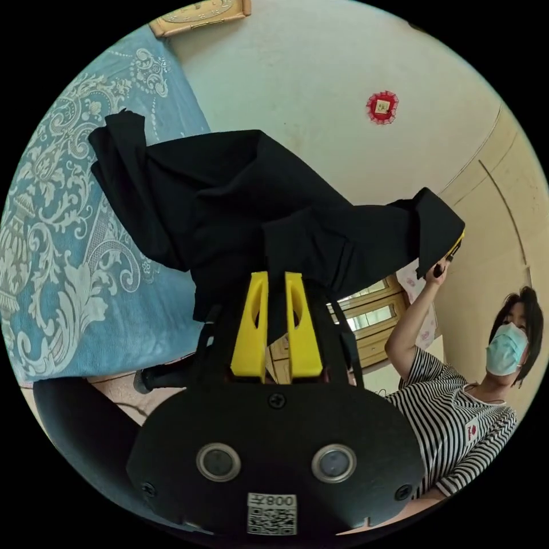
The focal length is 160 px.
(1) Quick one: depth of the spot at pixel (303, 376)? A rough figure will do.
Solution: I'd estimate 6 centimeters.
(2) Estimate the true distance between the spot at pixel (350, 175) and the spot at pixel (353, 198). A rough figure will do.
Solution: About 48 centimeters apart.
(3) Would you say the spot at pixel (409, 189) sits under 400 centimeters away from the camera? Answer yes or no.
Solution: yes
